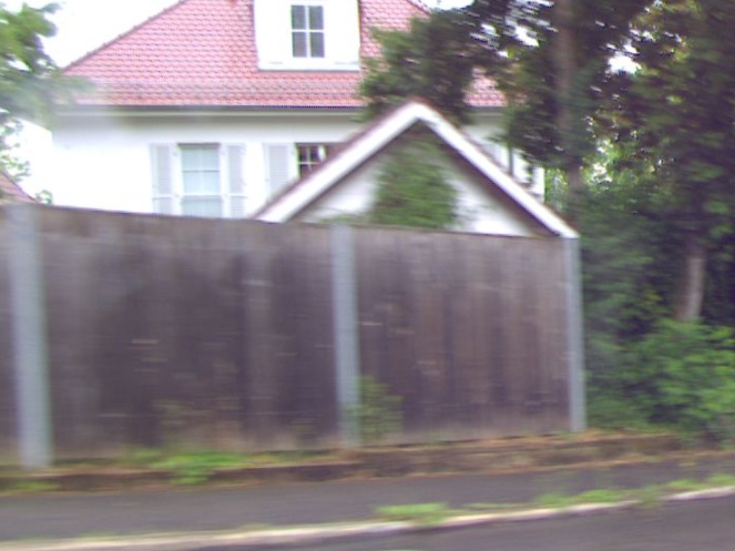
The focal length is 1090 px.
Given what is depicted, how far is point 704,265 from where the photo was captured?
1333 cm

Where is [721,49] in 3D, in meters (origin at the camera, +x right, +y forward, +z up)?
(3.45, 10.34, 2.16)

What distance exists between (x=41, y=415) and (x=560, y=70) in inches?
231

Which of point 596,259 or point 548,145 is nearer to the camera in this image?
point 596,259

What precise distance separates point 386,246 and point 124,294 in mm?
2075

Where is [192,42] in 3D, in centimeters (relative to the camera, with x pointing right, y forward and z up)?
(-348, 2421, 463)

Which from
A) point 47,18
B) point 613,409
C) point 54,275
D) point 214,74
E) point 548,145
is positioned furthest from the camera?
point 214,74

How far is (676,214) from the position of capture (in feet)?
37.5

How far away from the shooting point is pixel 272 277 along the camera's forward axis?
8995 mm

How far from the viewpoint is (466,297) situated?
382 inches

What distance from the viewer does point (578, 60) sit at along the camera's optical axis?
1306 centimetres

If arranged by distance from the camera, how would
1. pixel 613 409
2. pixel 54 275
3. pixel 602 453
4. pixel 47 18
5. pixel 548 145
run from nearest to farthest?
1. pixel 54 275
2. pixel 602 453
3. pixel 613 409
4. pixel 548 145
5. pixel 47 18

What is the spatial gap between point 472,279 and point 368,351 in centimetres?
117

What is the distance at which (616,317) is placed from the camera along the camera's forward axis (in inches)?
441

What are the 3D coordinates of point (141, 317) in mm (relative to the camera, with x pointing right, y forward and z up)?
(-1606, 8663, -307)

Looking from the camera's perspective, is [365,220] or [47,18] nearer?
[365,220]

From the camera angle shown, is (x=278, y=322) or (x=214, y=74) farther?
(x=214, y=74)

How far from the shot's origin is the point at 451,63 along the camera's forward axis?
12.5 meters

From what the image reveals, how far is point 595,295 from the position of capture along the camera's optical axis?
10.8 meters

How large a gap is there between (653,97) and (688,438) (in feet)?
12.5

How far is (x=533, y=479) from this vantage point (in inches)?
329

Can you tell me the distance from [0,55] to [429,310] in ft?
34.9

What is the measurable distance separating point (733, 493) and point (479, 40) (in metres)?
6.24
